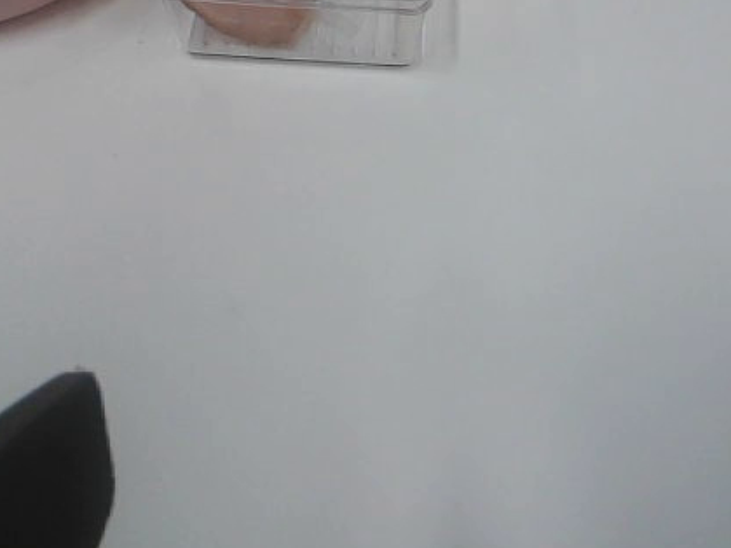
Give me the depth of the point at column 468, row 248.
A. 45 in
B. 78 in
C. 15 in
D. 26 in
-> C.
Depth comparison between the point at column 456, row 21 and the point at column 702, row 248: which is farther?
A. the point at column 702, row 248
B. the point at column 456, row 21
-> B.
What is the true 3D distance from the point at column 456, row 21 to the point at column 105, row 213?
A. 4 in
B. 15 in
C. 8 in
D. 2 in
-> C.
